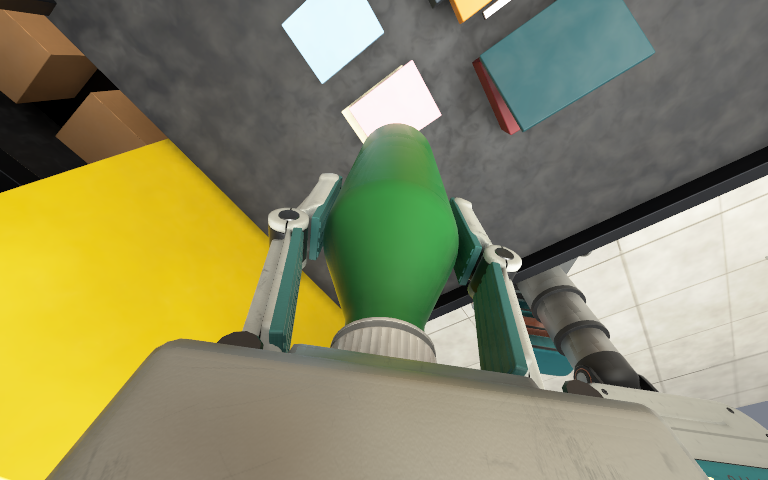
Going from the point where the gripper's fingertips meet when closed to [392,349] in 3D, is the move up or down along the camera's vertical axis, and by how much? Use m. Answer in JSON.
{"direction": "down", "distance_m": 0.043}

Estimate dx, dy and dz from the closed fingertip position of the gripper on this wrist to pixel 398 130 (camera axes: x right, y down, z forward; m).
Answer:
(0.006, -0.073, 0.058)

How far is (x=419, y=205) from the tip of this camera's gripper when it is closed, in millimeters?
49

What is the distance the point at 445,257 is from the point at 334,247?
48 mm

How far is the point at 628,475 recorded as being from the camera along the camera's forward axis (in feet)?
0.146

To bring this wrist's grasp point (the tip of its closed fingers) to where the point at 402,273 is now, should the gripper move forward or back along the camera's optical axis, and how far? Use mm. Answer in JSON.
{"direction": "back", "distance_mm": 70}

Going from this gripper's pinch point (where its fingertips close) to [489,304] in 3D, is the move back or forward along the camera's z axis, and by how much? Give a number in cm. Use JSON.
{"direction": "back", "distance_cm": 5.9}

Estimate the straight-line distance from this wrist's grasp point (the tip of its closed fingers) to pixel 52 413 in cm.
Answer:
39.1

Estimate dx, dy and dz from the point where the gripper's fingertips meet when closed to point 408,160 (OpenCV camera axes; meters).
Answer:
(0.008, -0.030, -0.010)

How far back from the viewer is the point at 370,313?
90 mm

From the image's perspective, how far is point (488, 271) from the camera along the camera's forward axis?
0.124 m

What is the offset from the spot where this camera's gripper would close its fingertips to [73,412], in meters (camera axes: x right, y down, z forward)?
(-0.320, 0.189, 0.119)

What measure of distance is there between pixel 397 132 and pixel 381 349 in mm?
186

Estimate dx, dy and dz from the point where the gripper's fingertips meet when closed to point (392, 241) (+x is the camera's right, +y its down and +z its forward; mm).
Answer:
(-3, 15, -62)

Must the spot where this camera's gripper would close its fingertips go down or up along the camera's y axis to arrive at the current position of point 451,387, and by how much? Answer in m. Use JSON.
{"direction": "down", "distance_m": 0.041}

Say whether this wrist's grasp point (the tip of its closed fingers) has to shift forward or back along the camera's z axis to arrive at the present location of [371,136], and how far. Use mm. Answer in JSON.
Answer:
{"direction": "forward", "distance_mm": 70}

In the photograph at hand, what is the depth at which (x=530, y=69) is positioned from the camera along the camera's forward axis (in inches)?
15.84

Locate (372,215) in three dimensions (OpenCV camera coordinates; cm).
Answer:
(-0.5, -1.0, 11.8)

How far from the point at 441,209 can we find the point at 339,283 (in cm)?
5.6

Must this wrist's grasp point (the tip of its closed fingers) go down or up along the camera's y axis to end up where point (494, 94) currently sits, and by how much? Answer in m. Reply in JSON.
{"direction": "up", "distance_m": 0.220}
